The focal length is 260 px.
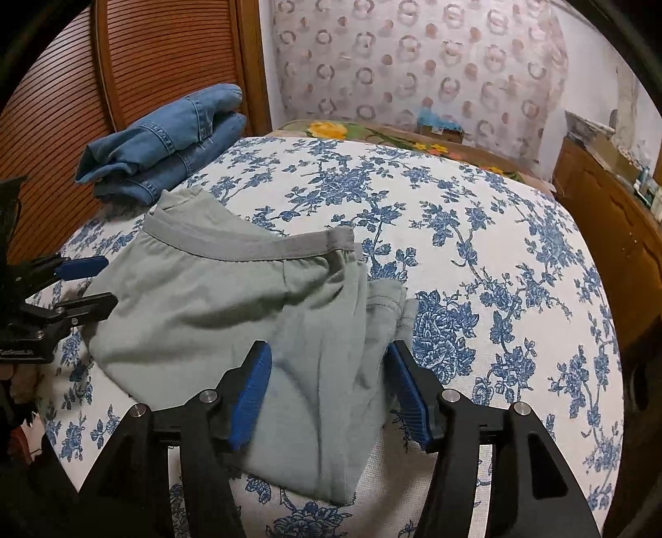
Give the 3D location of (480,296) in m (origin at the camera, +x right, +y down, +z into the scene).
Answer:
(0.103, 0.009, 0.152)

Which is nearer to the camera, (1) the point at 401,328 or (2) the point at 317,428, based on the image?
(2) the point at 317,428

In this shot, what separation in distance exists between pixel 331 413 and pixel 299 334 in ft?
0.137

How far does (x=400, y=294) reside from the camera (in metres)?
0.134

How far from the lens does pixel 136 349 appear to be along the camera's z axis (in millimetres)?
120

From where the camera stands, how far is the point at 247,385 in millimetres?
82

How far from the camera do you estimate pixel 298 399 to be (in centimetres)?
10.3

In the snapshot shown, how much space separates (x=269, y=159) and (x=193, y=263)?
199 mm

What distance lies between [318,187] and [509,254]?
0.188 metres

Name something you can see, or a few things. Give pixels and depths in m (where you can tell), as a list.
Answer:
- grey-green pants [231,315]: 0.132 m
- slatted panel [136,62]

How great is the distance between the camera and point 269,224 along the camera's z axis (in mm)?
204

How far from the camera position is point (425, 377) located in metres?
0.085

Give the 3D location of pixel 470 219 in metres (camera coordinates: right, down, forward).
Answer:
(0.130, -0.058, 0.203)

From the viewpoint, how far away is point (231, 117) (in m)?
0.329

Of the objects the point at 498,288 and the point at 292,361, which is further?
the point at 498,288

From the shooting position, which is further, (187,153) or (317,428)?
(187,153)

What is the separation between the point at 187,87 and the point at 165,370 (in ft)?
3.641

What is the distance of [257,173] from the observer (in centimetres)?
27.0
